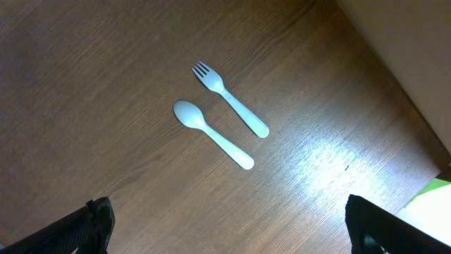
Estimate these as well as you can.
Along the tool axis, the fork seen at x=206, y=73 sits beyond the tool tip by 282 millimetres.
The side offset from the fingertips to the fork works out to 29 millimetres left.
